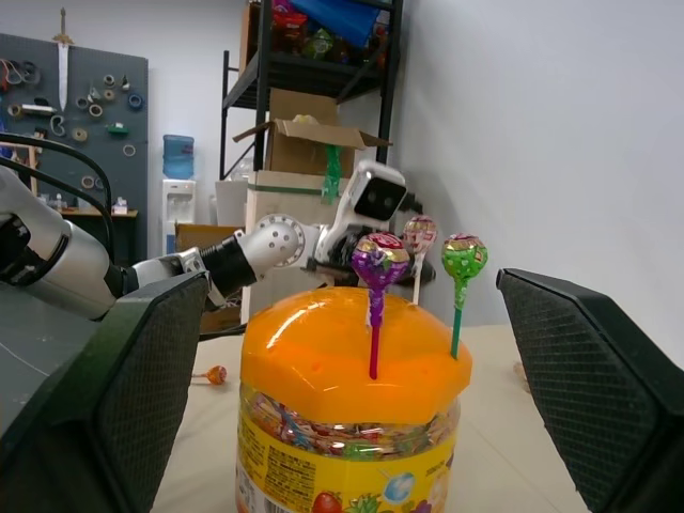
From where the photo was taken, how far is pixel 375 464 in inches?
8.58

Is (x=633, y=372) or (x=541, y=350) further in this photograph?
(x=541, y=350)

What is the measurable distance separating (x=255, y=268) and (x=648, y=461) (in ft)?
1.237

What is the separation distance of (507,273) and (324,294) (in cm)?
19.4

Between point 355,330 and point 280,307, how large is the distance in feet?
0.193

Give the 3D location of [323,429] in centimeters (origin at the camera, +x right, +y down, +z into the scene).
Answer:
(-0.6, 8.9, 21.6)

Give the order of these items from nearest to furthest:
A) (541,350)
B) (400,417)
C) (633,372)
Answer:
(633,372)
(541,350)
(400,417)

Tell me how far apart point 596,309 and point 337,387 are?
157 millimetres

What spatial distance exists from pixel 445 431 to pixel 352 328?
7.9 cm

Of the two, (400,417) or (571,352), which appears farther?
(400,417)

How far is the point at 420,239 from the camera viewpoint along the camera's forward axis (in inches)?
11.99

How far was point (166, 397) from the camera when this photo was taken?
75 mm

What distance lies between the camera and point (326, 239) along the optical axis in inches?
15.76

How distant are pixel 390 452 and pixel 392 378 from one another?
0.130 feet

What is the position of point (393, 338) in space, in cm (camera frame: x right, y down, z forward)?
(3.3, 4.6, 23.6)

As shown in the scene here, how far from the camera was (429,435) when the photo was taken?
229 millimetres

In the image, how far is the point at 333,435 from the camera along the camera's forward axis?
215 millimetres

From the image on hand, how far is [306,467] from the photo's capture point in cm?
22.0

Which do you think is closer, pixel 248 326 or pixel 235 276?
pixel 248 326

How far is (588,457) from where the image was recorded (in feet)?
0.227

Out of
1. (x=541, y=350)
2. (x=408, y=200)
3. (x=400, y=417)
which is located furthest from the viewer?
(x=408, y=200)

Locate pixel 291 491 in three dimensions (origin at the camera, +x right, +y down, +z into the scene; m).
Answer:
(-0.024, 0.127, 0.225)

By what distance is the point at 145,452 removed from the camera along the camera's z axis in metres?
0.067
